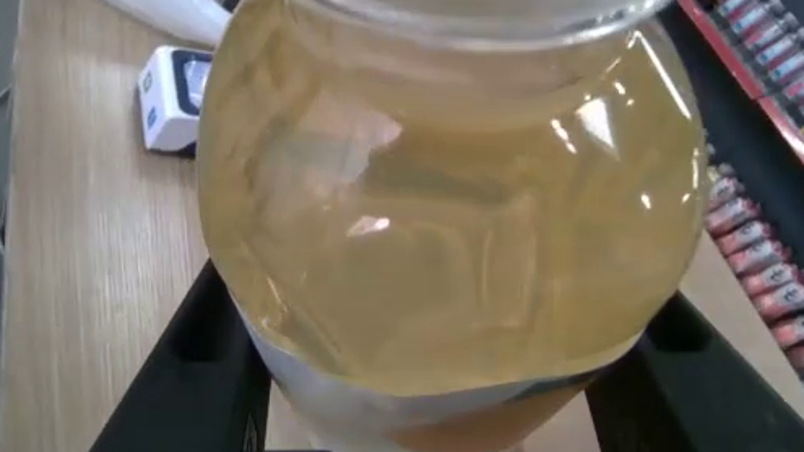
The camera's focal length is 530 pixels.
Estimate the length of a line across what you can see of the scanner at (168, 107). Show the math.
True size: about 10.6 cm
Edges: (161, 152), (178, 48)
Size in pixels = sqrt((178 - 161)^2 + (152 - 48)^2) = 105 px
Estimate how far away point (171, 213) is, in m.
0.486
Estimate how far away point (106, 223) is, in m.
0.444
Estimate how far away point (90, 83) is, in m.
0.509
